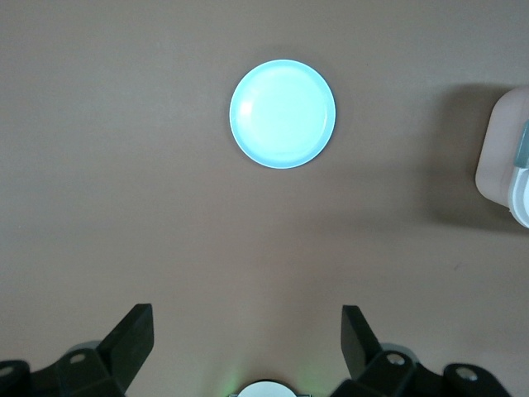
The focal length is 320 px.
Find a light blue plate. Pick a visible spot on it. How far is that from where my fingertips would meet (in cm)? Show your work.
Where the fingertips would meet: pixel (247, 323), depth ~ 16.4 cm
Light blue plate: pixel (282, 107), depth ~ 56.7 cm
Forward = object depth - fingertip depth = 56.7 - 16.4 = 40.3 cm
Right of the fingertips ~ 3.7 cm
Down from the fingertips ~ -22.9 cm
Straight-line distance = sqrt(forward**2 + right**2 + down**2) = sqrt(40.3**2 + 3.7**2 + (-22.9)**2) = 46.5 cm
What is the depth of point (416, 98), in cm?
55.9
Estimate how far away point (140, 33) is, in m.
0.556
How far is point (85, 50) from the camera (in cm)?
56.7
